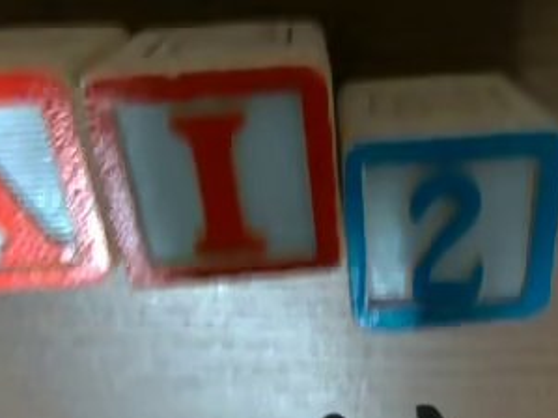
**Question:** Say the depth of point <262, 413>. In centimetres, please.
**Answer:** About 13.7 cm from the camera.

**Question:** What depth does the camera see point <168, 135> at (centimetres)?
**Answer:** Looks like 7.8 cm.

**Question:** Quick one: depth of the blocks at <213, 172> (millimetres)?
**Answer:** Roughly 80 mm.

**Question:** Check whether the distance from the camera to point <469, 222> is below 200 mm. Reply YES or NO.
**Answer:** YES

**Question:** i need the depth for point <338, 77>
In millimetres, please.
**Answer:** Point <338, 77> sits about 104 mm away.

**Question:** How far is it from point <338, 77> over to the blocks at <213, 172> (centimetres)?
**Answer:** Roughly 3.5 cm.

